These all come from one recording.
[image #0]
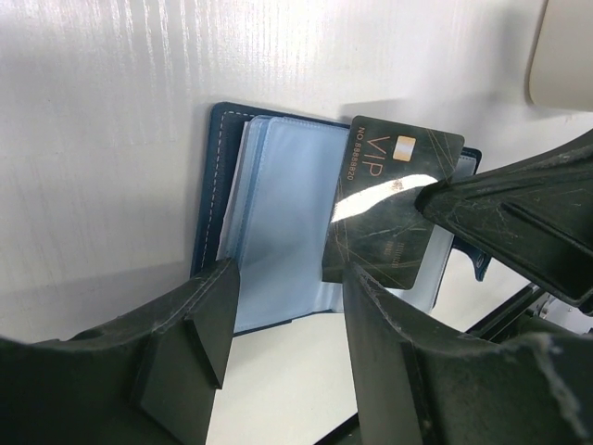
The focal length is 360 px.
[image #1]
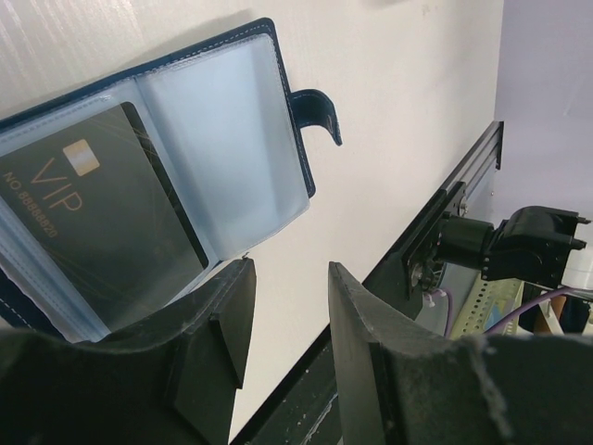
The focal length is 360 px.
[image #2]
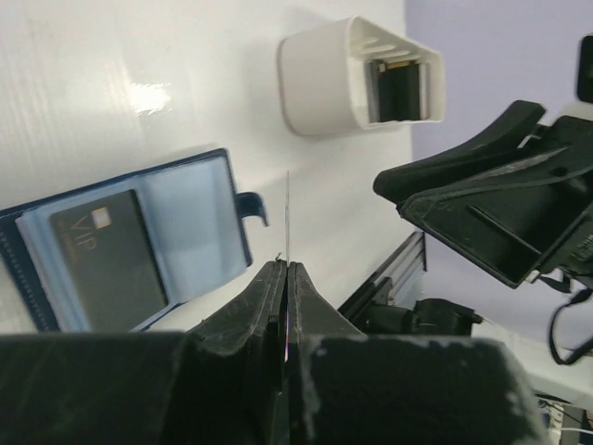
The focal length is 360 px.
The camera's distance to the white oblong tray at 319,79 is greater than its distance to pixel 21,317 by 136 mm.
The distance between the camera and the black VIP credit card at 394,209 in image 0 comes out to 182 mm.
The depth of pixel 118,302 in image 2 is 223 mm.
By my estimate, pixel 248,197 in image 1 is 183 mm from the camera.
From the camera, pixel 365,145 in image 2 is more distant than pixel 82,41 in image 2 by 320 mm.
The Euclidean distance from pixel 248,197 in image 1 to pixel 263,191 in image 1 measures 9 mm.
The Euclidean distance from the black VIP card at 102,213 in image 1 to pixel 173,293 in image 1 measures 51 mm.
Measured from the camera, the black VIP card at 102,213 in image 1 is 137 mm away.
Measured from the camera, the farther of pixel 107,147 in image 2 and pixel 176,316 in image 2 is pixel 176,316 in image 2.
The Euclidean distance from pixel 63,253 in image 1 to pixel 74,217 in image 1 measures 14 mm.
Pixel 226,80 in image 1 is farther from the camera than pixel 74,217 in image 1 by 27 mm.
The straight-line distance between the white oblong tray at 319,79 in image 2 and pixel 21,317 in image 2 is 279 mm.
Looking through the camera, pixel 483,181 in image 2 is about 193 mm away.
